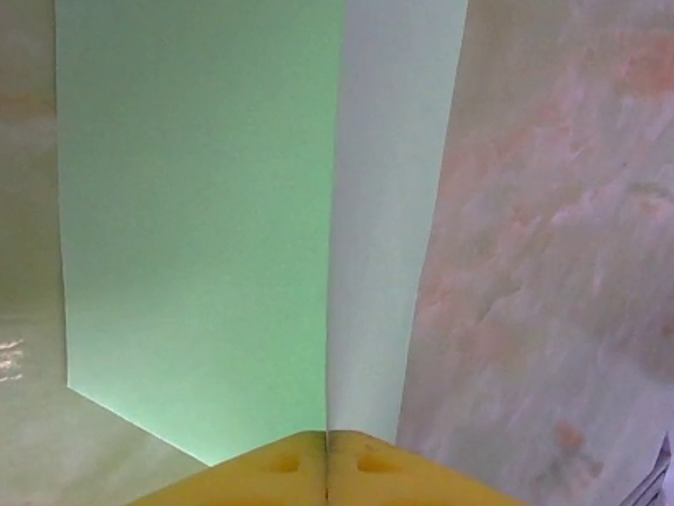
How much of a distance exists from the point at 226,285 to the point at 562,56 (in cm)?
14.6

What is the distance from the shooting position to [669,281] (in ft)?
1.374

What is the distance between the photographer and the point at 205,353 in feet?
0.391

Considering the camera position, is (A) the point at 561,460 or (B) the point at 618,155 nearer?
(B) the point at 618,155

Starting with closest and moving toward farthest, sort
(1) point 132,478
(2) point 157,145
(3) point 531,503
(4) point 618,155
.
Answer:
(2) point 157,145 < (1) point 132,478 < (4) point 618,155 < (3) point 531,503

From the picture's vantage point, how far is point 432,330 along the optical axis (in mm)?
200

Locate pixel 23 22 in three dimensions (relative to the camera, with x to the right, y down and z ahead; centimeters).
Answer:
(-4.2, -3.1, 8.5)

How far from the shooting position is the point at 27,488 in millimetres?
110

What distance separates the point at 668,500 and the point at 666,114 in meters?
0.513

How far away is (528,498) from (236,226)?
28.3 centimetres

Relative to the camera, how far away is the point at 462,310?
0.210 m

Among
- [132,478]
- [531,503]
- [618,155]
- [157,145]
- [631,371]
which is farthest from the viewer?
[631,371]

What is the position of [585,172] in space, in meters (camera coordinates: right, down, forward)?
(0.096, -0.031, 0.252)

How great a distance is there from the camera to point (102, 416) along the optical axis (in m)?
0.117

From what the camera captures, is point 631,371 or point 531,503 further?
point 631,371

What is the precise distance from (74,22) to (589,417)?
36.1 cm

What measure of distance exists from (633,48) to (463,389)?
5.76 inches

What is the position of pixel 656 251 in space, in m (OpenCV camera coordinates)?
(0.181, -0.001, 0.370)

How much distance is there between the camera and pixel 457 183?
0.599 feet

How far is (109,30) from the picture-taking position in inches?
3.56

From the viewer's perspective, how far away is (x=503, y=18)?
17.2 cm

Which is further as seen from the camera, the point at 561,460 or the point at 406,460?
the point at 561,460
